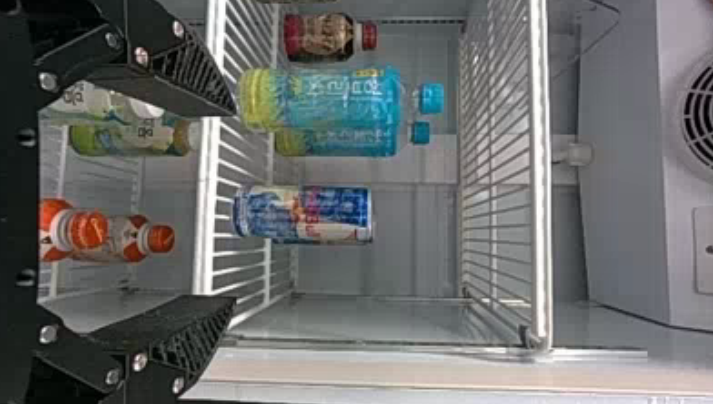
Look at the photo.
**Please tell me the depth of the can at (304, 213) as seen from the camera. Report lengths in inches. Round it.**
15 inches, roughly.

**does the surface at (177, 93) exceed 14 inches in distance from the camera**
no

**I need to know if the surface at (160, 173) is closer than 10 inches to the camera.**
no

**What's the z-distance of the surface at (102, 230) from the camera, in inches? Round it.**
I'd say 17 inches.

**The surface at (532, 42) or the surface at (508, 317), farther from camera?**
That's the surface at (508, 317).

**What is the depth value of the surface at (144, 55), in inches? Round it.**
5 inches.

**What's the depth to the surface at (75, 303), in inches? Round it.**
The surface at (75, 303) sits about 22 inches away.

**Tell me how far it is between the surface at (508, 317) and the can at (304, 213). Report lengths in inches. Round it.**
It comes to 10 inches.

